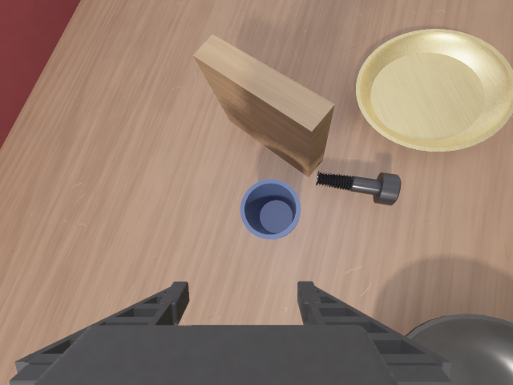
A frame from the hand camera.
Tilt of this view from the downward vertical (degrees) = 18
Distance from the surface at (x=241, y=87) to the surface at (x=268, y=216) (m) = 0.129
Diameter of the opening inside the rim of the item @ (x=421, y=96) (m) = 0.136
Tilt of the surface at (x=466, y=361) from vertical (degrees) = 90
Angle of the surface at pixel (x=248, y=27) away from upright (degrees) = 90
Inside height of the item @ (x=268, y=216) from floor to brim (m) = 0.048
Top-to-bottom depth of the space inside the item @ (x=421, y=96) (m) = 0.013
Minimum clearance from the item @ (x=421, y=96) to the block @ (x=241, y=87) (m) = 0.056
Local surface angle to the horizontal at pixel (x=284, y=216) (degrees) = 0
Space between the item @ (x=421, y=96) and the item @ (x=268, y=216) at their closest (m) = 0.111
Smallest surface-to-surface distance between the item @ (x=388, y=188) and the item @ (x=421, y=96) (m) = 0.031
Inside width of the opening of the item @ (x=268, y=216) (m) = 0.045
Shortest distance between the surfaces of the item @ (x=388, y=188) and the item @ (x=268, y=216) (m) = 0.029
